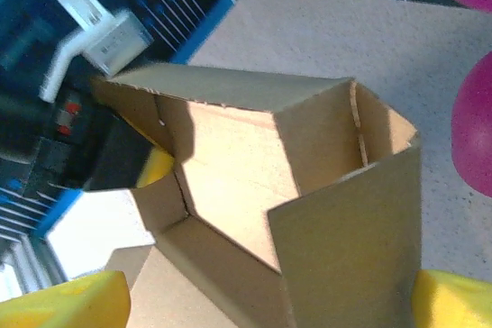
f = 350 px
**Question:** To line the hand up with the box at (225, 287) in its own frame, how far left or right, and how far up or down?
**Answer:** Left 0.028 m, down 0.110 m.

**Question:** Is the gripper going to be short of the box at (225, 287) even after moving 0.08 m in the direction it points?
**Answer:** Yes.

